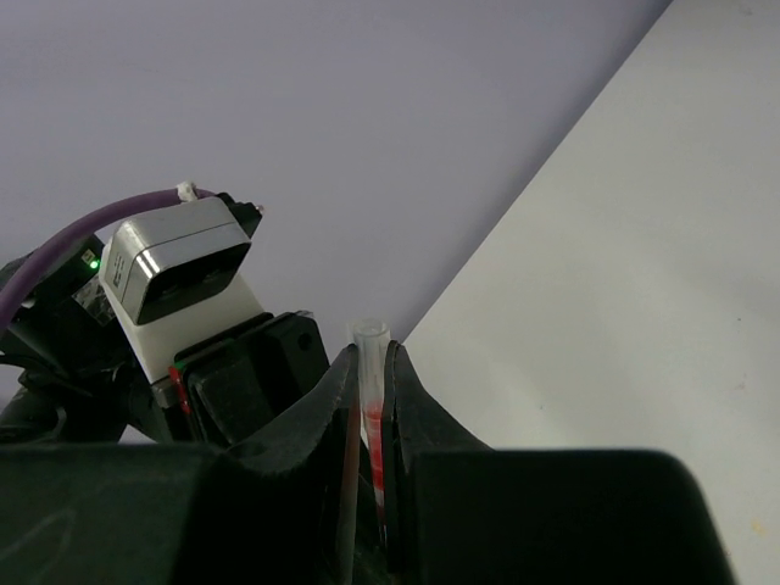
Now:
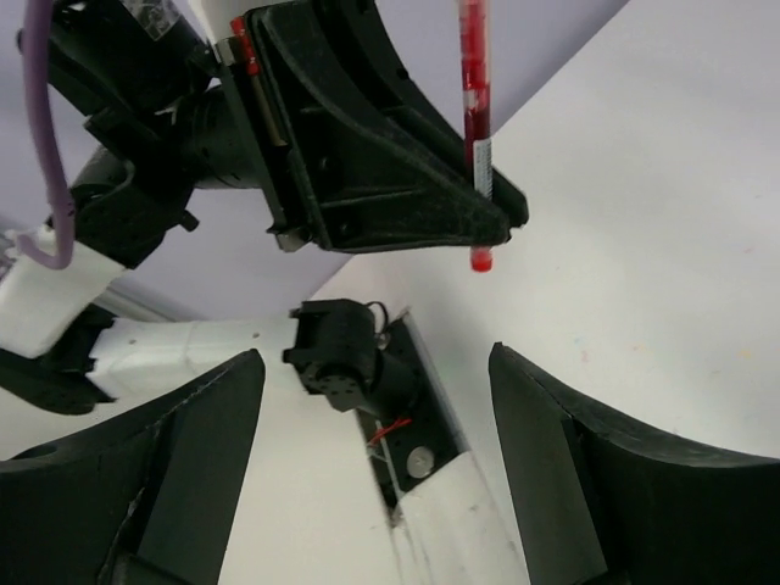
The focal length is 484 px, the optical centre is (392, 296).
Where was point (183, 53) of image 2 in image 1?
moved
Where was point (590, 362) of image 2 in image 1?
hidden
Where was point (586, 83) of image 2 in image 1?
[546, 201]
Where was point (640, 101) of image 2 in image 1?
[597, 217]
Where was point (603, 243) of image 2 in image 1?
[577, 379]
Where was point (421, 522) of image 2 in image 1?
out of view
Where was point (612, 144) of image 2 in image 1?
[575, 265]
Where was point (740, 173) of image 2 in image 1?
[704, 294]
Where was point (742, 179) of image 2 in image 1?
[708, 301]
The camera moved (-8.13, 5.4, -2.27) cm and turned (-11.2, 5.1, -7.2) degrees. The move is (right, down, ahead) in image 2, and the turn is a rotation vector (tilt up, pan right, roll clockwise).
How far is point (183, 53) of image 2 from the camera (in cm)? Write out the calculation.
Same point in image 1: it moved, so can't triangulate
Depth by eye ~ 22.9 cm
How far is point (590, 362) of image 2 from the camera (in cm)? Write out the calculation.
Same point in image 1: hidden, so can't triangulate
Depth by eye ~ 38.9 cm
